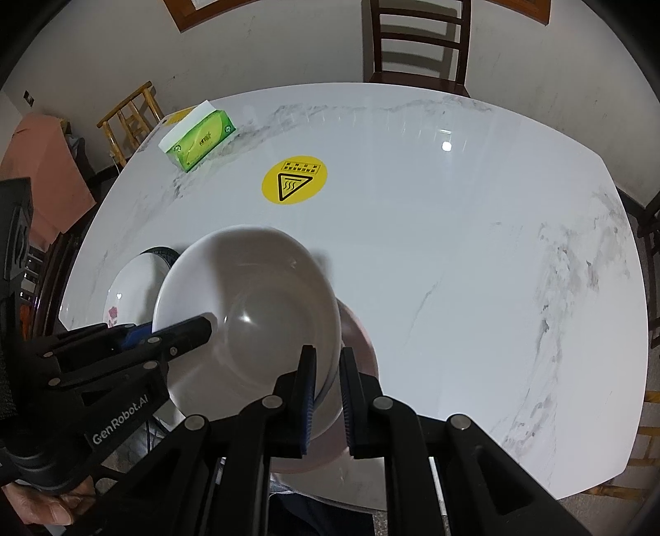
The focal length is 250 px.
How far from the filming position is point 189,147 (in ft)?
1.20

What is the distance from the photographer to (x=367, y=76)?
0.80 meters

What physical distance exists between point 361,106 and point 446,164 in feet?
0.68

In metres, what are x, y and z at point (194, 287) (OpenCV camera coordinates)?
(-0.083, 0.002, 0.145)

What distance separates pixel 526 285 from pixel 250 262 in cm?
29.8

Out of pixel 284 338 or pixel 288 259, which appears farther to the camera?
pixel 284 338

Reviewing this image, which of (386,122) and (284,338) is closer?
(284,338)

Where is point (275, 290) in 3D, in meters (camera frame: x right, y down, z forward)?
(-0.033, 0.003, 0.163)

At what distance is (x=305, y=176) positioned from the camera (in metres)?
0.34

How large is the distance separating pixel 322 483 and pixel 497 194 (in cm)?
42.0

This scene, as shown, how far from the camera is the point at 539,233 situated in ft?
0.82

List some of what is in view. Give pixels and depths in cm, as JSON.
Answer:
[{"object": "pinkish plate", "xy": [359, 346], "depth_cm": 16.3}]

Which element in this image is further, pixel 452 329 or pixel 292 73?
pixel 292 73

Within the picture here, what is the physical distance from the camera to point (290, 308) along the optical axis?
16.3cm

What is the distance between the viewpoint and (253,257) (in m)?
0.15

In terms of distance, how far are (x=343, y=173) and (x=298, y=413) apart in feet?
1.06

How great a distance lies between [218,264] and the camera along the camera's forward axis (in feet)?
0.48

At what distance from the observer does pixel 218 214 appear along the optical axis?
343mm
